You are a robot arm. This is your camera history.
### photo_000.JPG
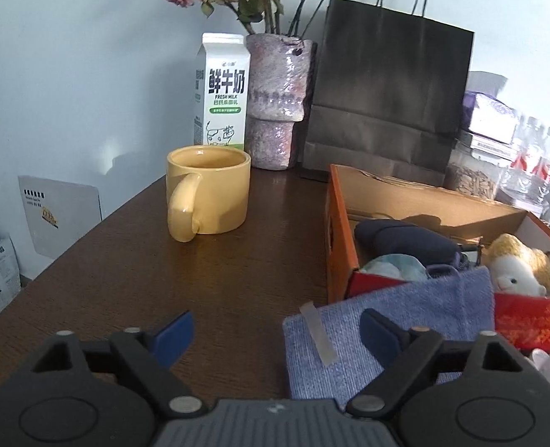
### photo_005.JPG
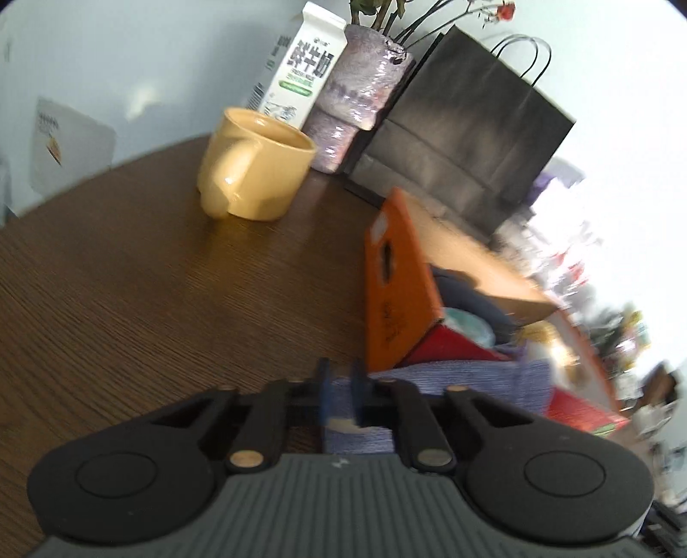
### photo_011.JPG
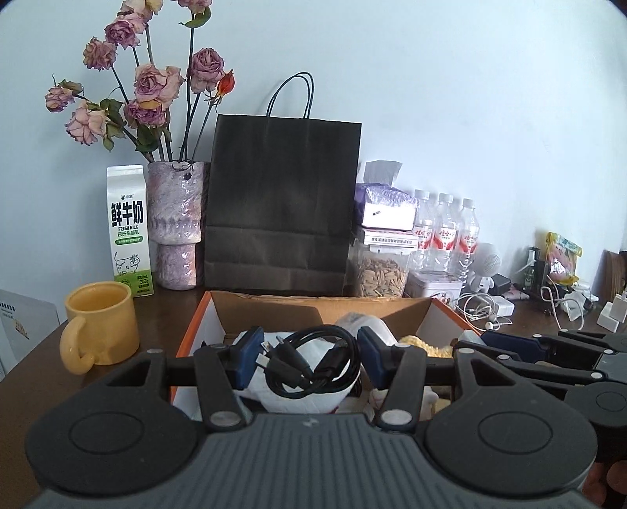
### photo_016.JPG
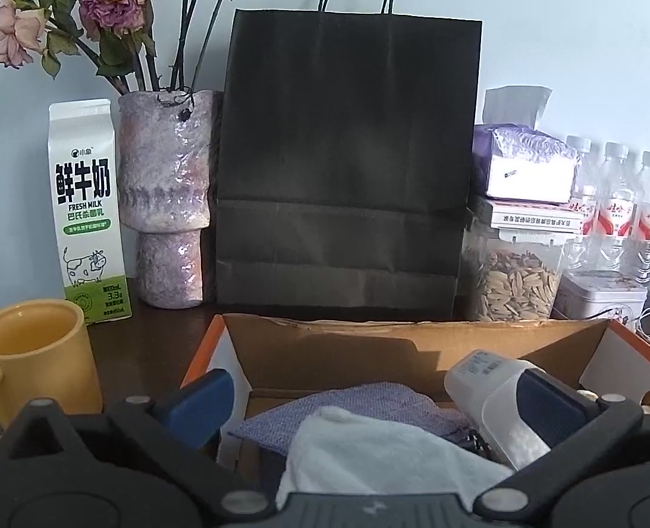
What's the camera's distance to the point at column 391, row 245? Around 44.6 centimeters.
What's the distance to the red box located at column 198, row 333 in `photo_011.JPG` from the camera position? The camera is 28.1 centimeters from the red box located at column 198, row 333 in `photo_011.JPG`.
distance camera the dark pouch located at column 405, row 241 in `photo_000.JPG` Approximately 26.2 centimeters.
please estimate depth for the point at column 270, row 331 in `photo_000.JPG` Estimated at 22.6 centimeters.
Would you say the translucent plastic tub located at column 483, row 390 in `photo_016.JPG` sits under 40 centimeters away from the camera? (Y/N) Y
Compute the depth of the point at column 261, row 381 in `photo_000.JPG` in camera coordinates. 18.5 centimeters from the camera.
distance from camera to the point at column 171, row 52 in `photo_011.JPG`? Roughly 46.0 centimeters from the viewpoint.
